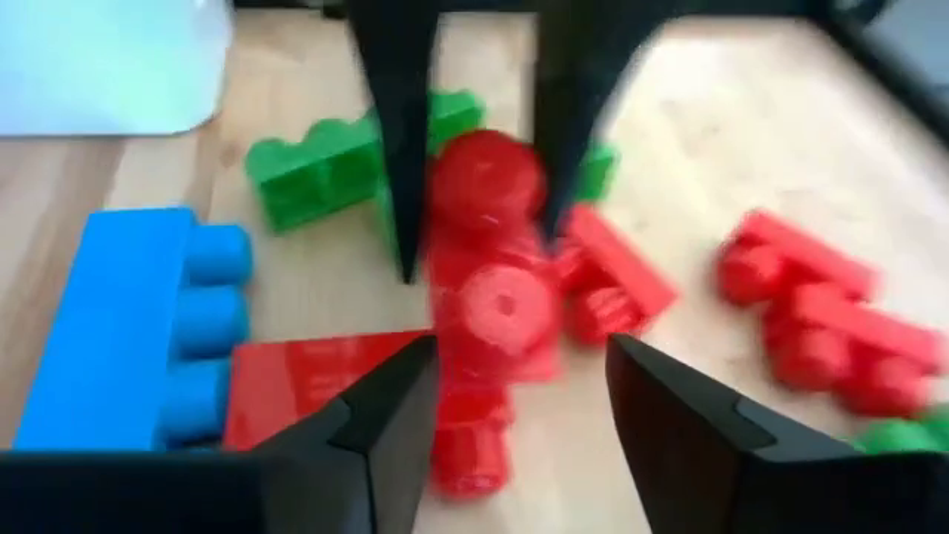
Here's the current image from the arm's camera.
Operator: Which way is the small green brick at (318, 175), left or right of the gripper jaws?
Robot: Left.
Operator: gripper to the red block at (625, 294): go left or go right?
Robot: Right.
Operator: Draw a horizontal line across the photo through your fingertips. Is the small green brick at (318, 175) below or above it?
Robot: Above.
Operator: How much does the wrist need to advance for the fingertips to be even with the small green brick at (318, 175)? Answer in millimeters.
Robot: 131 mm.
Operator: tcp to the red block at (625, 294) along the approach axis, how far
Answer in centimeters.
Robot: 9.2 cm.
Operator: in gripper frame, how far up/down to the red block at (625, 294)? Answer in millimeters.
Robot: Down 26 mm.
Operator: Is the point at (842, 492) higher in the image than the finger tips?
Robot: No.
